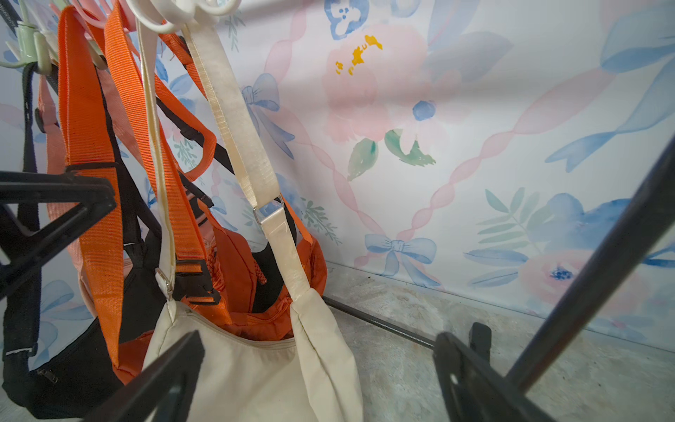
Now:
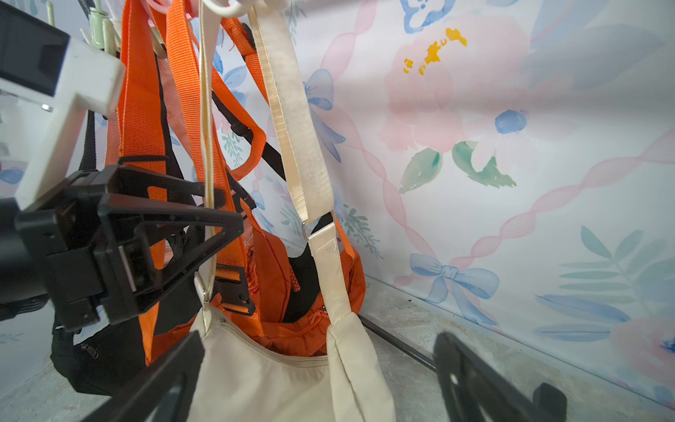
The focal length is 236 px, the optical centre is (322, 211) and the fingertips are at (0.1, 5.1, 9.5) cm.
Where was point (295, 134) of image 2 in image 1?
[235, 130]
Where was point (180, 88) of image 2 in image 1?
[124, 97]
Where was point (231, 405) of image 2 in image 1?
[205, 389]
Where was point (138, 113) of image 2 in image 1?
[82, 122]
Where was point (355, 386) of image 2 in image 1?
[320, 351]
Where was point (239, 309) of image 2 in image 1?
[204, 300]
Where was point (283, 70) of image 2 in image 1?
[219, 76]
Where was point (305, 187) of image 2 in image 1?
[251, 176]
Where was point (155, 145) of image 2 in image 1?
[103, 152]
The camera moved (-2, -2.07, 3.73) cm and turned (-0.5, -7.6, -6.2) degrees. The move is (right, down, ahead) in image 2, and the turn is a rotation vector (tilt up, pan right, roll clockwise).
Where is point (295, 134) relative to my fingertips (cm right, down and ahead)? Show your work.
In image 1: (235, 130)
Lens distortion: small
Without the rotation = (235, 130) rotated by (0.5, 7.6, 6.2) degrees = (278, 124)
Disparity in x = 278 - 295 = -17 px
Pixels from centre = 278 - 322 = -44 px
Depth = (focal length * move right - pixels from centre * move ahead) / disparity = (236 * (-2) - (-44) * 3.73) / (-17) = (-472 - (-164.12)) / (-17) = -307.88 / (-17) = 18.1 cm
Right of the camera: about -2.1 cm
Down from the camera: about -5.5 cm
From the fingertips = (right, down, depth) - fingertips = (-2.1, -5.5, 18.1) - (0.1, 5.1, 9.5) = (-2.2, -10.6, 8.6) cm
If I closed now, would that point be between the fingertips? no
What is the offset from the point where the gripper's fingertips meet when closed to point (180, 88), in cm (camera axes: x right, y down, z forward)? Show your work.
In image 1: (124, 97)
Lens distortion: small
Without the rotation = (124, 97) rotated by (0.5, 7.6, 6.2) degrees = (183, 87)
Disparity in x = 183 - 180 = 3 px, too small to triangulate
Depth: about 20.1 cm
Right of the camera: about -12.1 cm
Down from the camera: about -9.7 cm
From the fingertips = (right, down, depth) - fingertips = (-12.1, -9.7, 20.1) - (0.1, 5.1, 9.5) = (-12.2, -14.8, 10.6) cm
If I closed now, would that point be between the fingertips? no
